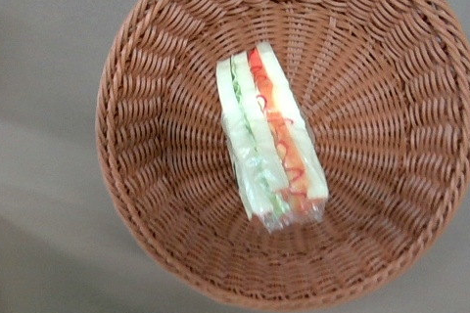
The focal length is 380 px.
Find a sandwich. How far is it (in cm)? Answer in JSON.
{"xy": [269, 139], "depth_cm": 24.8}
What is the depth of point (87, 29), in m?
0.324
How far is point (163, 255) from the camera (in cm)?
32.4
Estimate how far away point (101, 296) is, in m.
0.409
